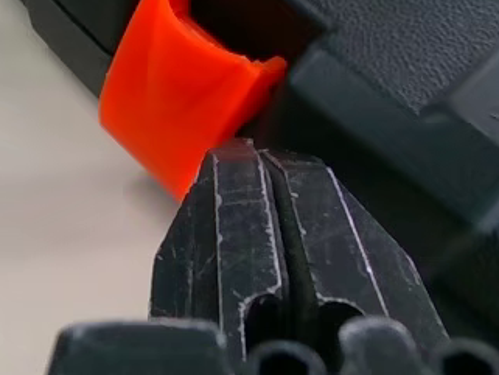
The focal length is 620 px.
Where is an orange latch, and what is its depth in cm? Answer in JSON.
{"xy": [179, 94], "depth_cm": 10.8}
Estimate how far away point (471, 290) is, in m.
0.089
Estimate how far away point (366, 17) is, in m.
0.103
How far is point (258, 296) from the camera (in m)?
0.062
